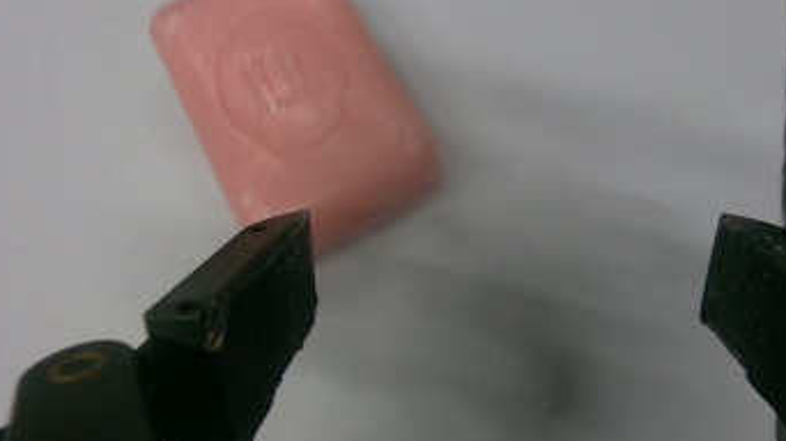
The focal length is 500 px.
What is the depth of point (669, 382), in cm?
13.9
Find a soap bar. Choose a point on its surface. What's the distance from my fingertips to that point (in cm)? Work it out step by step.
Where the fingertips would meet: pixel (498, 246), depth ≈ 11.2 cm
Soap bar: pixel (316, 138), depth ≈ 12.1 cm
Forward = object depth - fingertip depth = 12.1 - 11.2 = 0.9 cm
Right of the fingertips ≈ -4.3 cm
Down from the fingertips ≈ -2.6 cm
Straight-line distance = √(forward² + right² + down²) = √(0.9² + (-4.3)² + (-2.6)²) = 5.1 cm
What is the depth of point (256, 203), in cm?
11.9
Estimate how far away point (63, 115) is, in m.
0.152
